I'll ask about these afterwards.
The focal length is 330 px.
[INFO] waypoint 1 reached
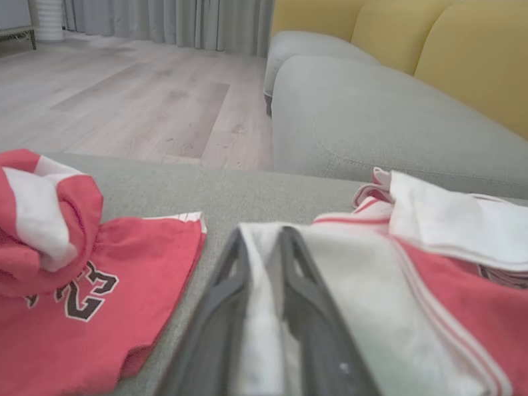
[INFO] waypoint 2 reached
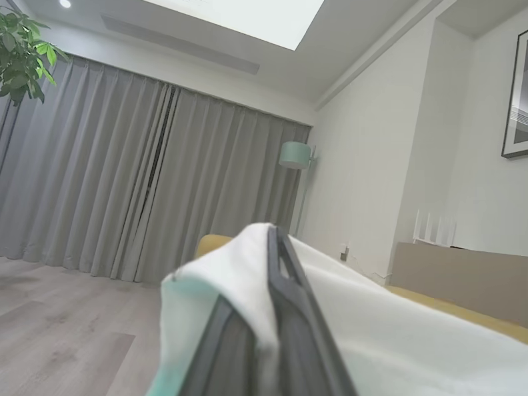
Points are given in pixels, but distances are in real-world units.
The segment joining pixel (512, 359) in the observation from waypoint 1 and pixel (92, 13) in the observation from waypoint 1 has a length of 397 cm.
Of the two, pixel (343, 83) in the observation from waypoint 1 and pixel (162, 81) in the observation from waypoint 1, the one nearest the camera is pixel (343, 83) in the observation from waypoint 1.
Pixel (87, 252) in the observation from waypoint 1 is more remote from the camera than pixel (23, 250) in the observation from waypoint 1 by 5 cm.
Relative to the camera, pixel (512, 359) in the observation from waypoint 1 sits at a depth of 14 cm.
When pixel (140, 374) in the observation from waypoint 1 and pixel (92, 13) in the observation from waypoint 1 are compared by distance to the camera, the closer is pixel (140, 374) in the observation from waypoint 1.
